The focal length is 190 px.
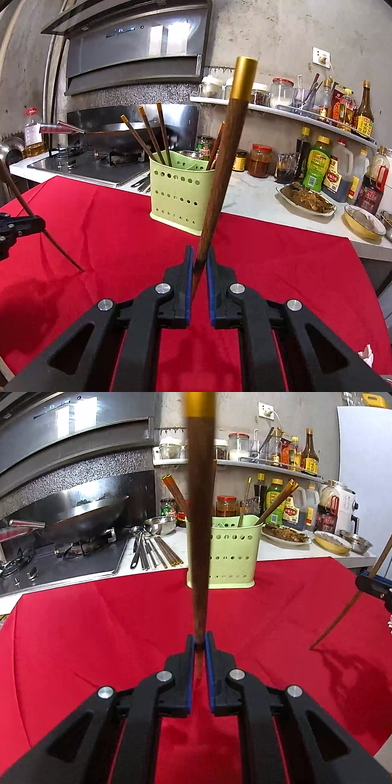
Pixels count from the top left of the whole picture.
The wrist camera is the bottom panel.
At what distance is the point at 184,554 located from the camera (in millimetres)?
521

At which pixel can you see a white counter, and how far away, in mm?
[282,551], 555 mm

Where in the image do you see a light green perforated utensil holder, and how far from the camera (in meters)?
(232, 552), 0.329 meters

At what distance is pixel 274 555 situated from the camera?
0.524 metres

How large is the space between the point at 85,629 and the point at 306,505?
1.000 meters

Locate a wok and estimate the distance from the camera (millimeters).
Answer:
(83, 519), 406 millimeters

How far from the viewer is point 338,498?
1.958ft

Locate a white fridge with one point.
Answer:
(376,482)

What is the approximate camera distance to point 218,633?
27.4 centimetres

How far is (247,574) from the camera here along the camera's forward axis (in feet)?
1.176

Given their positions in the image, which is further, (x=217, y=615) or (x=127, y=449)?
(x=127, y=449)

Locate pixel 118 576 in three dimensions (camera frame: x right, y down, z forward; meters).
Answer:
(-0.183, -0.028, 0.414)

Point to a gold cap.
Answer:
(200,404)

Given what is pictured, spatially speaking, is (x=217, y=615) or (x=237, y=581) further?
(x=237, y=581)

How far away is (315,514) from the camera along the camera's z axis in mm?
735

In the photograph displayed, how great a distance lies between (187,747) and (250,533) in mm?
327

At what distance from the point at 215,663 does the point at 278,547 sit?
0.583m

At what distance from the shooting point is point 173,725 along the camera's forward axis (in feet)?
0.522

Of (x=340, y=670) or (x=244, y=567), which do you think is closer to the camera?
(x=340, y=670)

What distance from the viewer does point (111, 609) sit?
1.043 feet

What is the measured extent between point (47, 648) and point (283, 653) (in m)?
0.381

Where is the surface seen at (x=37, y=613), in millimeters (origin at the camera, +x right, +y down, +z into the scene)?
(-353, 51, 300)
